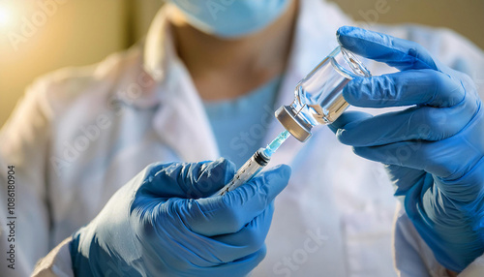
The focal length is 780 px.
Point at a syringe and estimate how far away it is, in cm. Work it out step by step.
Pixel: (254, 164)
Edges: (217, 195), (288, 132)
Size in the image = sqrt((288 - 217)**2 + (195 - 132)**2) = 95 px
Real size ~ 5.3 cm
Depth = focal length * real size / size in the image = 780 * 5.3 / 95 = 43.5 cm
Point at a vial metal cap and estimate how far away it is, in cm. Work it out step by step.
Pixel: (293, 123)
Edges: (279, 107), (308, 138)
Size in the image = sqrt((308 - 279)**2 + (138 - 107)**2) = 42 px
Real size ~ 2.3 cm
Depth = focal length * real size / size in the image = 780 * 2.3 / 42 = 42.7 cm
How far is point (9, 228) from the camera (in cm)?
59.7
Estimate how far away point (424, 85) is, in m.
0.411
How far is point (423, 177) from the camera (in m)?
0.468
